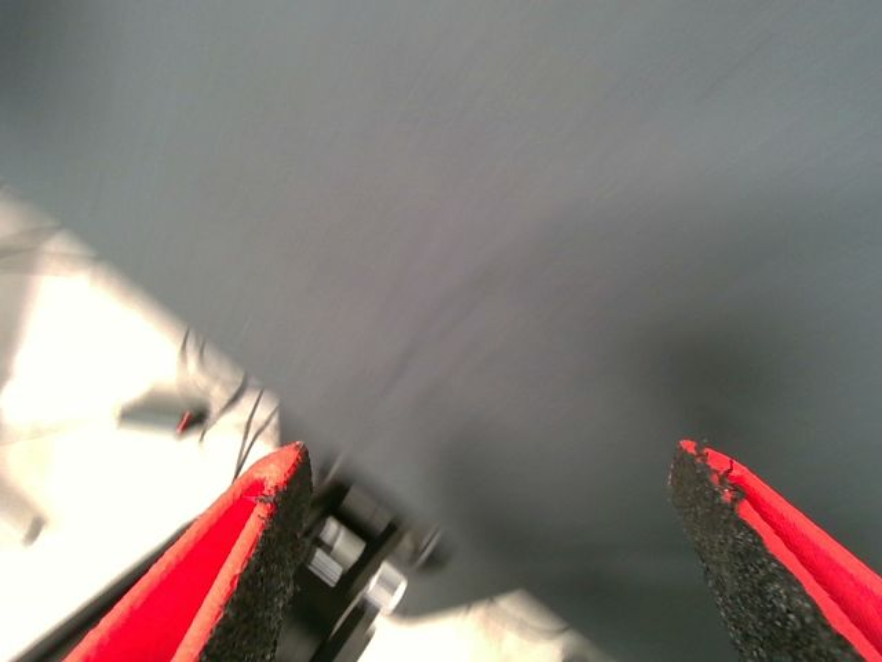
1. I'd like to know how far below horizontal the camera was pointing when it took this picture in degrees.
65
